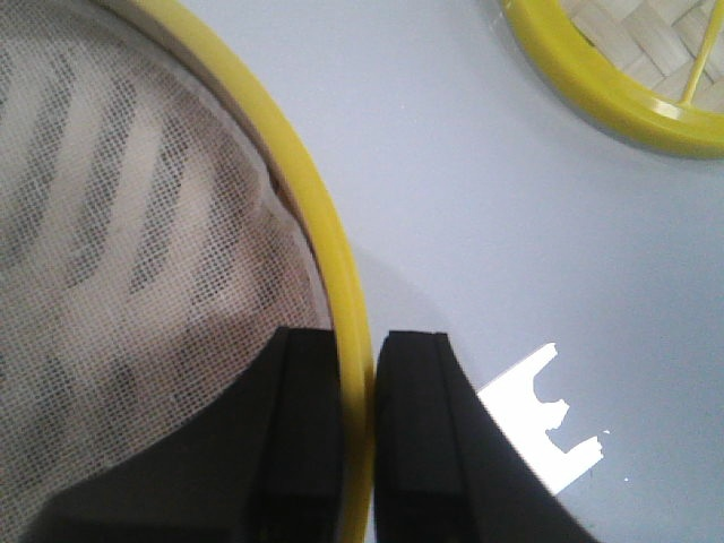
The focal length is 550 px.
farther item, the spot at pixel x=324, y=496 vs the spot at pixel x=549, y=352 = spot at pixel x=549, y=352
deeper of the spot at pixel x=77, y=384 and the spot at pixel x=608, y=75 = spot at pixel x=608, y=75
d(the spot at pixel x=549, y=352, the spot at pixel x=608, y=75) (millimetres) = 126
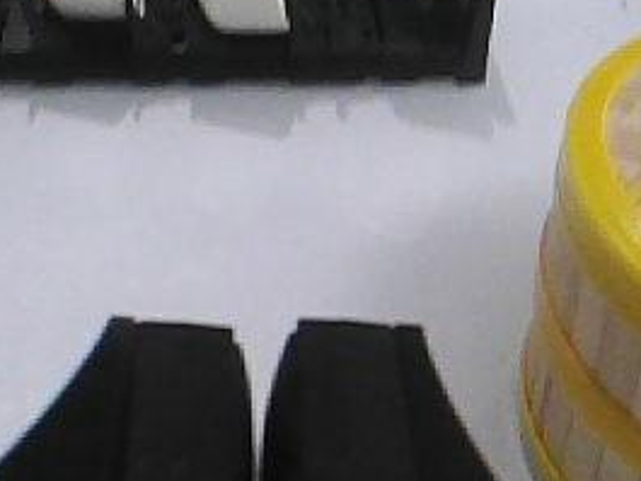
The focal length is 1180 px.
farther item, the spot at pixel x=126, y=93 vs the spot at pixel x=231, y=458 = spot at pixel x=126, y=93
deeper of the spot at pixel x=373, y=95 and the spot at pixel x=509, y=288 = spot at pixel x=373, y=95
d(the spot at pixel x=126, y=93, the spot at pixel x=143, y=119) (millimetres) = 29
